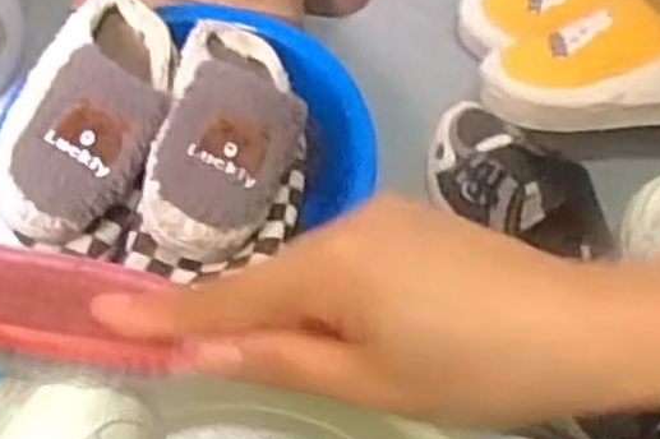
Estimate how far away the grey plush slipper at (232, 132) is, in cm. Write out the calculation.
Edges: (258, 35), (186, 262)
Actual size across the view: about 19.5 cm
Size in pixels = sqrt((258 - 186)^2 + (262 - 35)^2) = 238 px
Focal length: about 940 px
Depth = focal length * actual size / size in pixels = 940 * 19.5 / 238 = 77.0 cm
